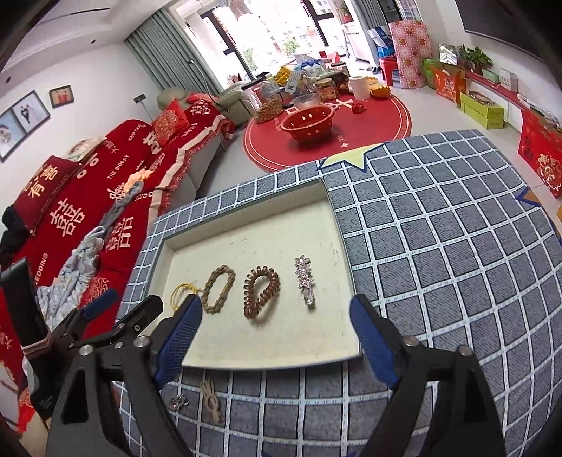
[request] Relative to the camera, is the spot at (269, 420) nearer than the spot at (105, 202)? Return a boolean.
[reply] true
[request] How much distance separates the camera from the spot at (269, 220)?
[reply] 0.306 m
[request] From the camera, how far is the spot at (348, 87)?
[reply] 0.744 m
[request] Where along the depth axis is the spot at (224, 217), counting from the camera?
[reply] 0.316 m
